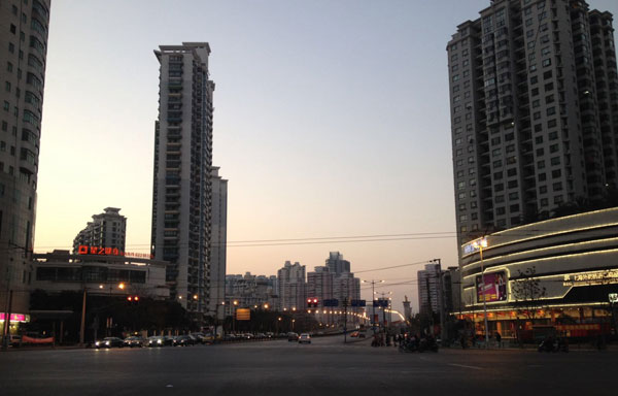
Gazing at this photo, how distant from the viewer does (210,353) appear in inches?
1770

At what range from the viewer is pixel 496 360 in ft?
101

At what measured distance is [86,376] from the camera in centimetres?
2050

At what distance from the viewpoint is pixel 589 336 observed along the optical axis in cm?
6200

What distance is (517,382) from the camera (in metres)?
17.3

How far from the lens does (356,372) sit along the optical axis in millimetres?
22031

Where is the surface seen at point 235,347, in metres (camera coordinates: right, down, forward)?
(-8.50, 17.19, 65.62)

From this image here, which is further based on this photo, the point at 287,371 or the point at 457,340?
the point at 457,340

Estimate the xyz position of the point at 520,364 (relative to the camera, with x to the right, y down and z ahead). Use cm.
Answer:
(969, 761, 2602)

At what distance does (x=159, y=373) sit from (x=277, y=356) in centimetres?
1702

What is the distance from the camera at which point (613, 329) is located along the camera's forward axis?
213 ft

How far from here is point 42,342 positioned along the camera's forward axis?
7856 cm

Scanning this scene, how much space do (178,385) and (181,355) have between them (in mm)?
25082

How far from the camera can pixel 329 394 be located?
14641mm

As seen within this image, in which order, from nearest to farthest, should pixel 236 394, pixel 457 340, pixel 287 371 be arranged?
pixel 236 394 < pixel 287 371 < pixel 457 340

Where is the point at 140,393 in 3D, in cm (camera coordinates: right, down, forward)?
(-447, 519, 1510)

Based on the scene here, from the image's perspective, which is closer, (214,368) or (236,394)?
(236,394)

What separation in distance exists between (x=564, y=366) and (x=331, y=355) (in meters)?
18.6

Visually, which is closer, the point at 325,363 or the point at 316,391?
the point at 316,391

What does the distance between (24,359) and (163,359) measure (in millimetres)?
9029

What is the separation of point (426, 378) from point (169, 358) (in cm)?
2134

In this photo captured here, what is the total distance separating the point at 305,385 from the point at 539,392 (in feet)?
21.4

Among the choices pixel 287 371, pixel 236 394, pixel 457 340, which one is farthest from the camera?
pixel 457 340
